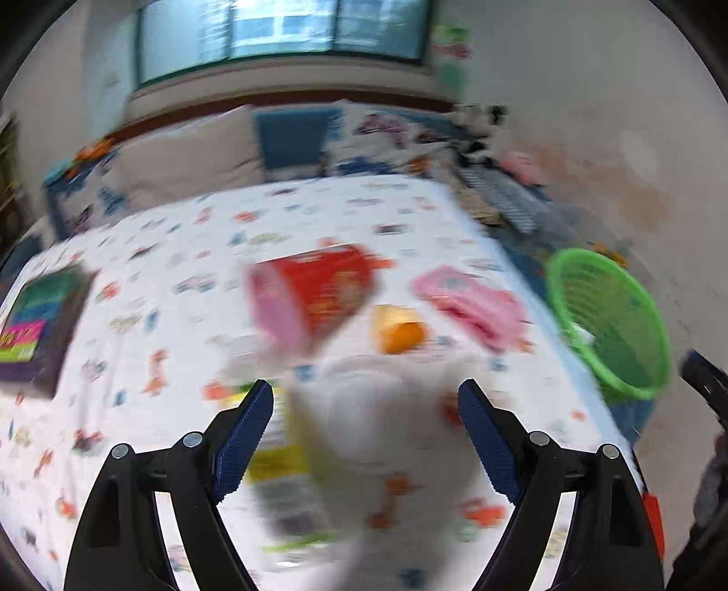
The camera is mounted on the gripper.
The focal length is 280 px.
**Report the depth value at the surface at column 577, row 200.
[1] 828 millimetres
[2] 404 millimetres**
[1] 828 millimetres

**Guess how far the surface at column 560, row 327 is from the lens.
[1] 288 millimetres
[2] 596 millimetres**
[1] 288 millimetres

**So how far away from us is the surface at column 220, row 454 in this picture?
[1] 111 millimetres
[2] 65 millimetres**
[2] 65 millimetres

